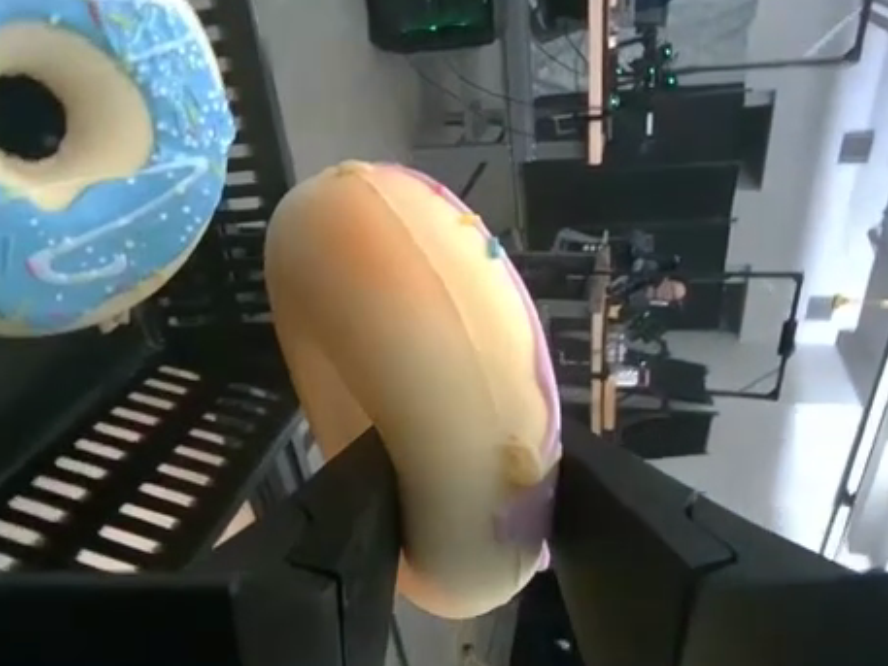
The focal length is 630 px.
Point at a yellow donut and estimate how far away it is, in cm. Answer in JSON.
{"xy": [407, 325], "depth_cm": 8.4}
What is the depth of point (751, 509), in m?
4.051
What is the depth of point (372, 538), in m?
0.072
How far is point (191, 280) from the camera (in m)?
0.180
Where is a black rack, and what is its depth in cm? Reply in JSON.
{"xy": [70, 451], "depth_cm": 15.6}
